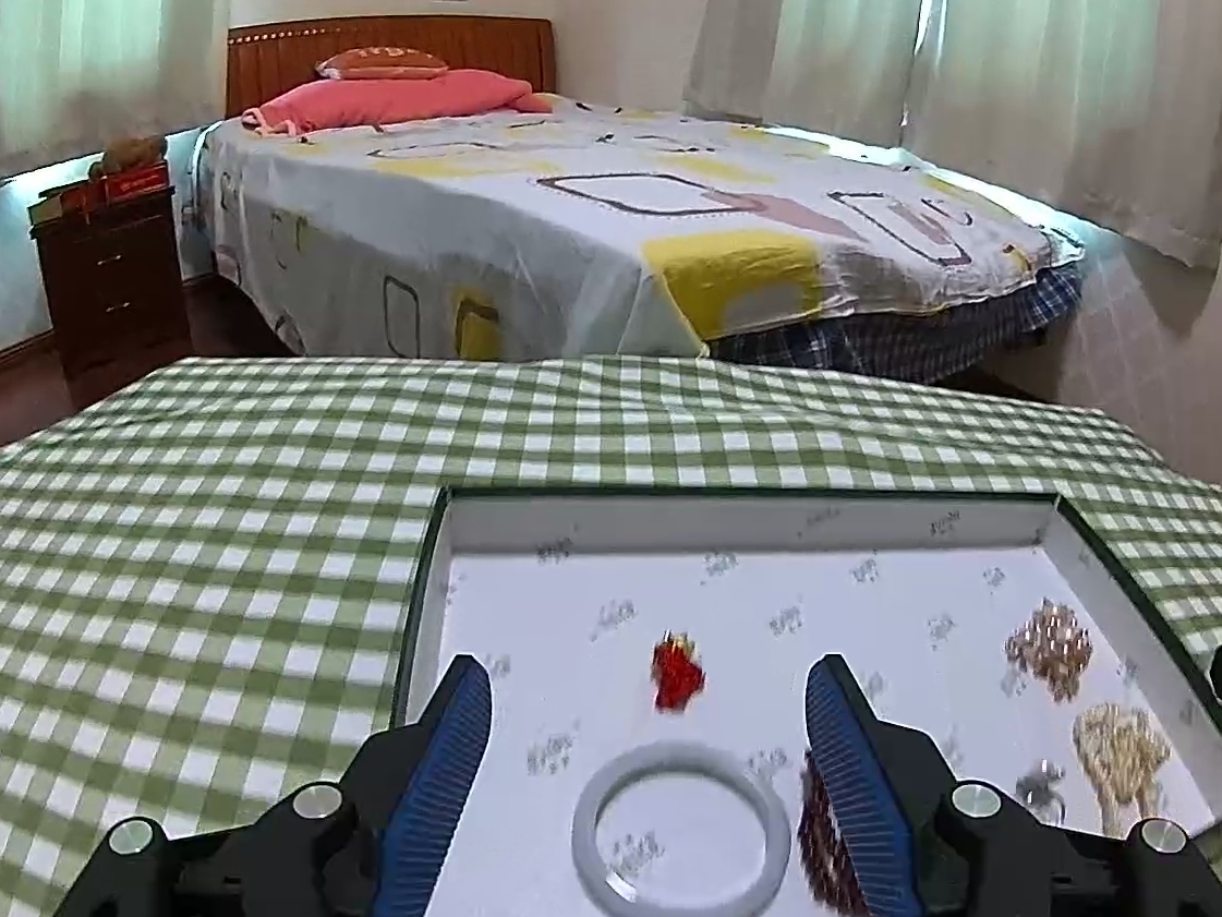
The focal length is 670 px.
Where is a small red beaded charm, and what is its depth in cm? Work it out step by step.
Location: (677, 676)
Endpoints: (672, 633), (682, 710)
Span in pixels = √((682 - 672)² + (710 - 633)²) = 78 px
Actual span ≈ 3.0 cm
Depth = focal length · actual span / span in pixels = 670 · 3.0 / 78 = 25.8 cm
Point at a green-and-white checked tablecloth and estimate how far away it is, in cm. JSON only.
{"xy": [105, 617], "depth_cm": 23.4}
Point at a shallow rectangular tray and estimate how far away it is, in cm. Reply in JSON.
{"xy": [737, 514], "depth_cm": 31.1}
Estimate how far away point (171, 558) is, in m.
0.272
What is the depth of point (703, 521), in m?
0.310
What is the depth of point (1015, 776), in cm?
22.2
